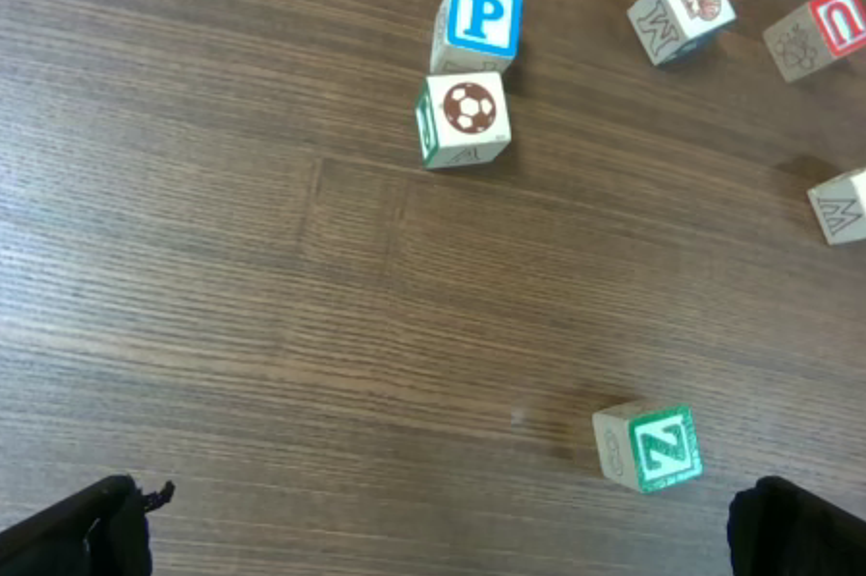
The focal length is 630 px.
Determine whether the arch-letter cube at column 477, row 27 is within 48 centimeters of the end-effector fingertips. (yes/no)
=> yes
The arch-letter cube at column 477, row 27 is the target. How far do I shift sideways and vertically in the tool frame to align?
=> 1.1 centimeters to the right and 5.6 centimeters up
